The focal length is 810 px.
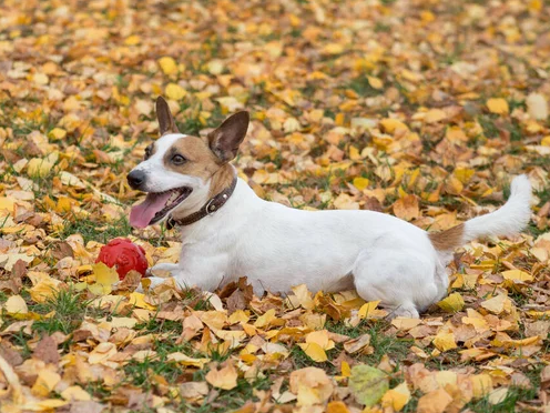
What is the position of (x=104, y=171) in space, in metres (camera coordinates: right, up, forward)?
(-1.27, 0.26, 6.03)

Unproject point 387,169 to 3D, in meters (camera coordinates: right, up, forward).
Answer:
(0.89, 0.29, 6.42)

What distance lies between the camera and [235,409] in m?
3.39

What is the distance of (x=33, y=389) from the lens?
3.24 meters

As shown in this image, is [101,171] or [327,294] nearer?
[327,294]

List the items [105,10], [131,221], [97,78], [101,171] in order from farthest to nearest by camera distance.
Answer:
[105,10], [97,78], [101,171], [131,221]

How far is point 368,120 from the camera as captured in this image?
23.8 ft

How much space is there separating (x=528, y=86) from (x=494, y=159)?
1917mm

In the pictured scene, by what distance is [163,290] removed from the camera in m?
4.29

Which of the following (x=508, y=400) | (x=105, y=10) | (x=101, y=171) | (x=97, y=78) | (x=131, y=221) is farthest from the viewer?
(x=105, y=10)

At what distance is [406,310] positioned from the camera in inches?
170

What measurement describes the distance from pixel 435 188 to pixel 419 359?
8.31ft

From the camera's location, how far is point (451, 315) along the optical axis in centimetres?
448

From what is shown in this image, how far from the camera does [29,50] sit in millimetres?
8130

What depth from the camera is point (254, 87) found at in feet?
25.8

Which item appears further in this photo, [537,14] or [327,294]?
[537,14]

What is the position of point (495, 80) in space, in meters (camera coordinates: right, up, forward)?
(2.29, 1.31, 8.47)

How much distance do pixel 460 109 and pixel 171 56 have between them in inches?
119

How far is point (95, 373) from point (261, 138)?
149 inches

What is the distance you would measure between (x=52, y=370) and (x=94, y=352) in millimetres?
269

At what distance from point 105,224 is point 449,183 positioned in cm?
260

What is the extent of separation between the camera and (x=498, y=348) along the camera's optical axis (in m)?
4.05

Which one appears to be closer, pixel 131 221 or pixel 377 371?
pixel 377 371
